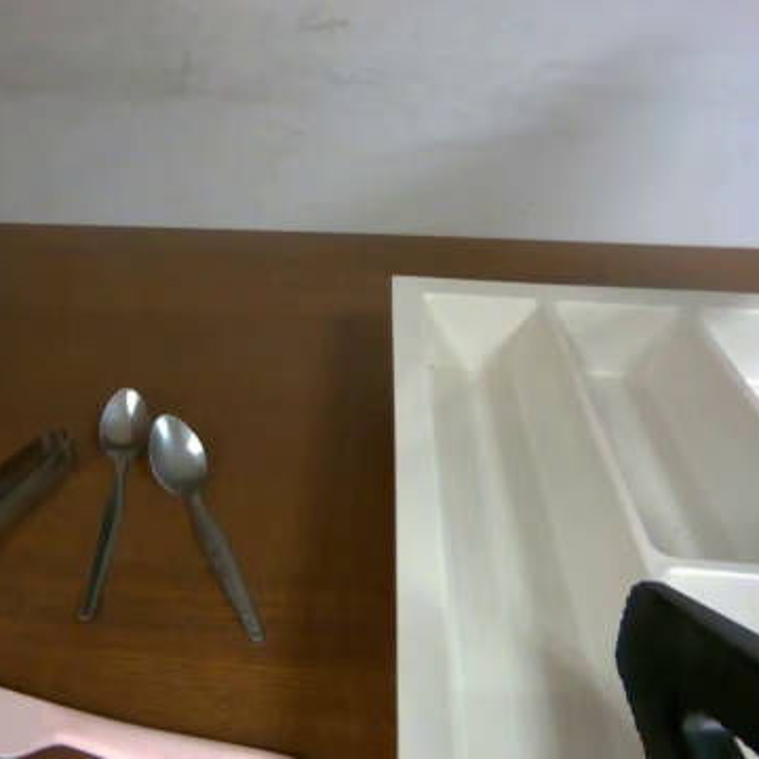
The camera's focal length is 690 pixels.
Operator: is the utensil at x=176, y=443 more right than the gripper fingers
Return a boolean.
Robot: false
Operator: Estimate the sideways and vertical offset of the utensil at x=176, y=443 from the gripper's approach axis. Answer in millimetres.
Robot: left: 64 mm; down: 109 mm
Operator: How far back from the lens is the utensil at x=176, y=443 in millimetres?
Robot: 347 mm
